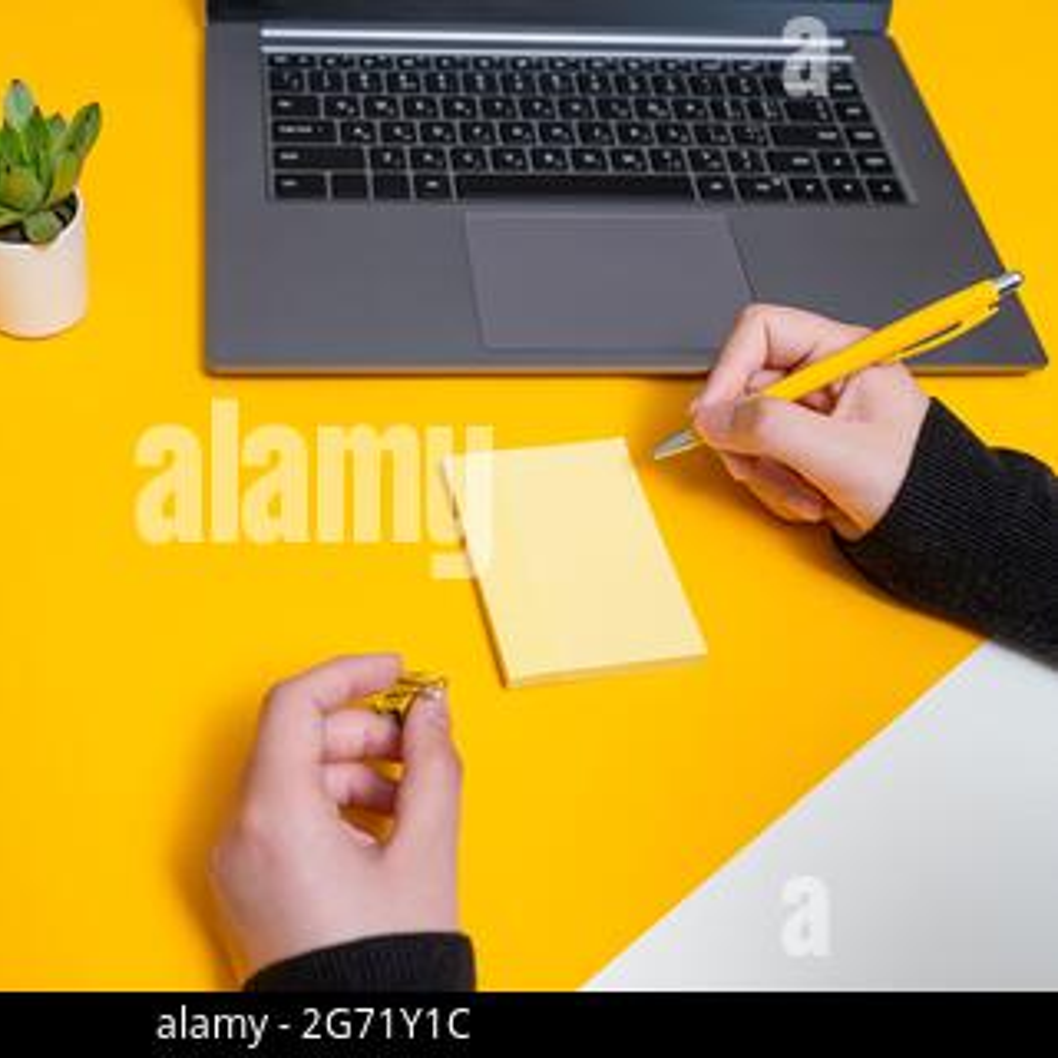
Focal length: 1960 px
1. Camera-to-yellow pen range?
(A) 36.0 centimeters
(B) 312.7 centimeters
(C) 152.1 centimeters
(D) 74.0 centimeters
D
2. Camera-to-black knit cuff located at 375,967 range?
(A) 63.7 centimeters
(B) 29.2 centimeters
A
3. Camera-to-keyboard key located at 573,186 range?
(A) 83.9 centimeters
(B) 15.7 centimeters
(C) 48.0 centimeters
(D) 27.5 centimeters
A
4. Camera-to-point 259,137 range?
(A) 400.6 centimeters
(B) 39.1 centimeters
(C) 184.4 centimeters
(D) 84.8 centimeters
D
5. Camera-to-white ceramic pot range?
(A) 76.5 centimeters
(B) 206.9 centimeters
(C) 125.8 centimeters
A
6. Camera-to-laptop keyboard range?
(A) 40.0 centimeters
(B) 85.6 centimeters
B
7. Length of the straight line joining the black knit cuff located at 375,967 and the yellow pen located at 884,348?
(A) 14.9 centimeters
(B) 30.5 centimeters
B
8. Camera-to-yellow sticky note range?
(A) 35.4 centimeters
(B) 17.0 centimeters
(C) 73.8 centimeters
C
